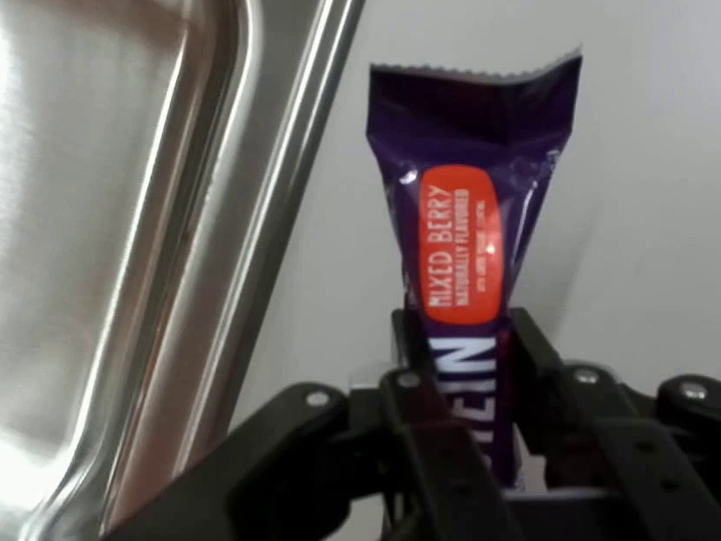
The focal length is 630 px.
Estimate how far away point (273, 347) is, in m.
0.240
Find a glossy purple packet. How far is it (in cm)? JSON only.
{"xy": [469, 131], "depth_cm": 14.7}
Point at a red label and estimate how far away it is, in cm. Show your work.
Pixel: (458, 203)
Edge pixels: (461, 165), (461, 323)
Size in pixels = 323 − 165 = 158 px
Physical size ≈ 3.7 cm
Depth = focal length × physical size ÷ size in pixels = 630 × 3.7 ÷ 158 = 14.8 cm
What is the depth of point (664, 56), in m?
0.221
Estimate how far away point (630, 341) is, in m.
0.245
